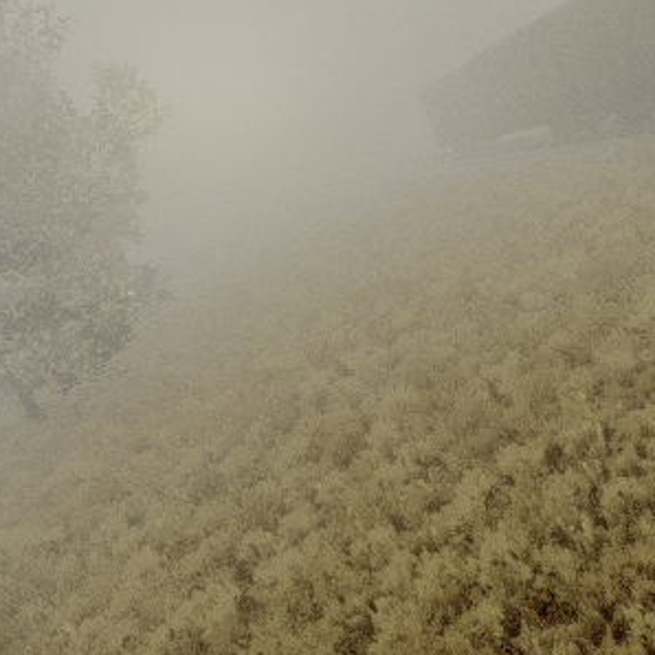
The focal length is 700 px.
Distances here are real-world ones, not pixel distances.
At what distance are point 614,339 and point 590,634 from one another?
15.0ft

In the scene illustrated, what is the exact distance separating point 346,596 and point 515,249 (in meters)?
11.6

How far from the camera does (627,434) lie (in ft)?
24.0

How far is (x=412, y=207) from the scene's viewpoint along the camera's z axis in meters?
31.4

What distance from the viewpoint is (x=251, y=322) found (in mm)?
24046

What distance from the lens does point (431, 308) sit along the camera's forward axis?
1458cm

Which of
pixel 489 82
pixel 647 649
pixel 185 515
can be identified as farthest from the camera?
pixel 489 82

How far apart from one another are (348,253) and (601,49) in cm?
1181

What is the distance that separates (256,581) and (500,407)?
3.53m

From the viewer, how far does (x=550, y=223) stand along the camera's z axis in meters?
16.7

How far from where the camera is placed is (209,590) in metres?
8.41

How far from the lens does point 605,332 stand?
32.0 feet

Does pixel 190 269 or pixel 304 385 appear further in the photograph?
pixel 190 269

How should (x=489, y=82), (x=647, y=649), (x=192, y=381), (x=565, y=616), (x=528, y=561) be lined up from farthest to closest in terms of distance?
(x=489, y=82) > (x=192, y=381) > (x=528, y=561) > (x=565, y=616) > (x=647, y=649)

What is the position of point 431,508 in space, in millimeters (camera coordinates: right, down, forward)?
(1289, 2095, 8529)

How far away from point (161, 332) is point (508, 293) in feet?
64.5

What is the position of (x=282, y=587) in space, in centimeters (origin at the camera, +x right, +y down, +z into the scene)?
(-38, 261, 778)

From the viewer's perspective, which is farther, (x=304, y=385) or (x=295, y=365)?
(x=295, y=365)
